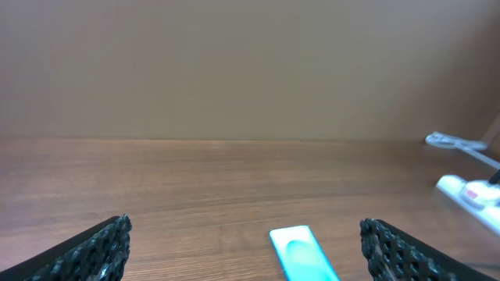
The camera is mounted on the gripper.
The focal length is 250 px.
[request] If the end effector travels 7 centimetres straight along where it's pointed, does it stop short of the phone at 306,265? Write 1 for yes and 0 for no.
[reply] 1
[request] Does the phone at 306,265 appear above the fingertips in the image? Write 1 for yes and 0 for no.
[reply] 0
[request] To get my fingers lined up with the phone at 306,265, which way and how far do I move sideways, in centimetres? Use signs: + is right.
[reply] 7.9
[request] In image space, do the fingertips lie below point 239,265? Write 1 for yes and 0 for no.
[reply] 0
